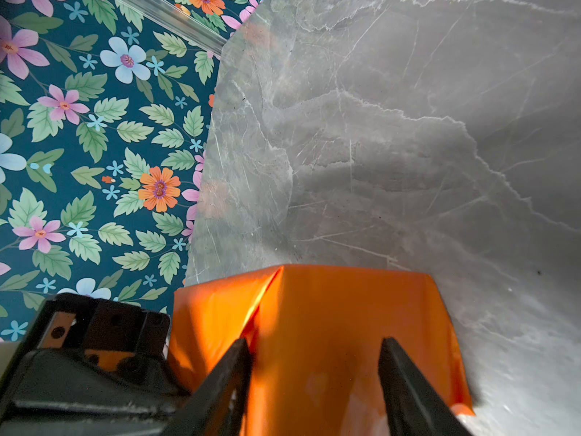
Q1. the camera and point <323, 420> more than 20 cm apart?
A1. nope

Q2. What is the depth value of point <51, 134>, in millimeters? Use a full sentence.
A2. Measured from the camera, point <51, 134> is 538 mm away.

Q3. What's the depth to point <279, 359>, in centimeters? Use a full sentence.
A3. Relative to the camera, point <279, 359> sits at a depth of 8.1 cm.

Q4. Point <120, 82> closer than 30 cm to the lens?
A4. nope

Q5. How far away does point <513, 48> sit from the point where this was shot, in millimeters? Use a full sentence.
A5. Point <513, 48> sits 135 mm from the camera.

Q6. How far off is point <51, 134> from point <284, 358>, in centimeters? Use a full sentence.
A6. Measured point to point, point <284, 358> and point <51, 134> are 69.0 cm apart.

